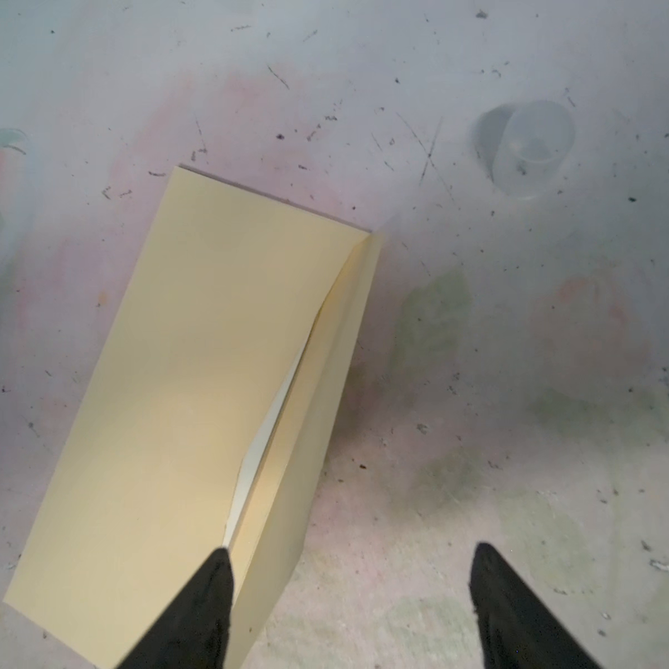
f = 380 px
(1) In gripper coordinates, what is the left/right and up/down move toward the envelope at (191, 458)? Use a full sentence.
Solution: The sideways and vertical offset from the gripper's axis to the envelope at (191, 458) is 0.072 metres left and 0.035 metres down.
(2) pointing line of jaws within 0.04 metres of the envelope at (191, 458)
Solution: no
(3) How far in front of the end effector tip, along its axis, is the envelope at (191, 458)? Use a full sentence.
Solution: Counting only the direction the gripper points, the envelope at (191, 458) is ahead of the jaw tips by 0.077 metres.
